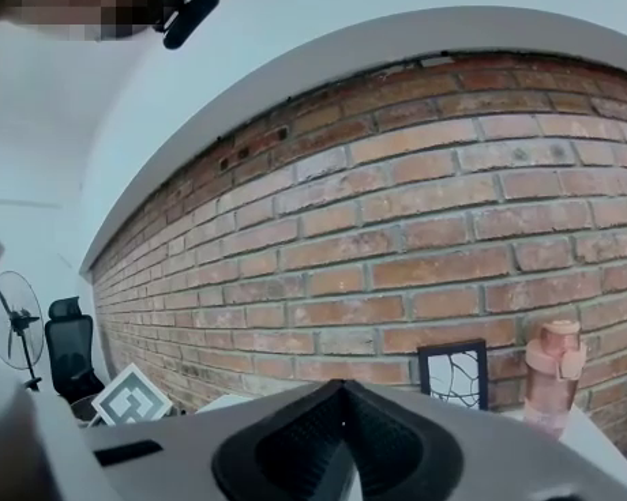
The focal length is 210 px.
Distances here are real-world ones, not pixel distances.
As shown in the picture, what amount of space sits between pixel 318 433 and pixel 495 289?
13.03 inches

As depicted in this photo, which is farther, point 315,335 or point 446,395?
point 315,335

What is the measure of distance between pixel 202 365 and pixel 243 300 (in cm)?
30.3

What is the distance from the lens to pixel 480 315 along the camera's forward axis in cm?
24.9

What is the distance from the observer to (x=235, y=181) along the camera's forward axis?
0.518 m

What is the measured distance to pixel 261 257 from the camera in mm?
455

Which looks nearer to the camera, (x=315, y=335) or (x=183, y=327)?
(x=315, y=335)

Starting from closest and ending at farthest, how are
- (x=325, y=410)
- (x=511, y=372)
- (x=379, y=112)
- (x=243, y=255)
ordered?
(x=325, y=410)
(x=511, y=372)
(x=379, y=112)
(x=243, y=255)

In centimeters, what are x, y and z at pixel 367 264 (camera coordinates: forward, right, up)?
(34.6, 9.2, -2.4)

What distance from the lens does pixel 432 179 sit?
1.008 ft

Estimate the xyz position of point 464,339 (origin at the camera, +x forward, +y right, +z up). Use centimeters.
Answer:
(25.6, 23.9, -13.8)

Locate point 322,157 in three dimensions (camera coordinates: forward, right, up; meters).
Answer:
(0.406, 0.015, 0.188)

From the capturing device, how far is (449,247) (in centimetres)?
28.5

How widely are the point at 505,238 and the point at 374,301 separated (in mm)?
241

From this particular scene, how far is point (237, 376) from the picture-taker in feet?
1.548

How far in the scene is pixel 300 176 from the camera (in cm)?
42.6

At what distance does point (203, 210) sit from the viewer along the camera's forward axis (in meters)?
0.573

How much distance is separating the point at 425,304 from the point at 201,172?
0.693 m

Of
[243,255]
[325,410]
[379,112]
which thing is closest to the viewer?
[325,410]

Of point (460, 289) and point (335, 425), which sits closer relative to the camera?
point (335, 425)

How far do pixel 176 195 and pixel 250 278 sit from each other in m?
0.461

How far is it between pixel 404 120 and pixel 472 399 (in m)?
0.500

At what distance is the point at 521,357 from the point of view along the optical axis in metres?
0.204
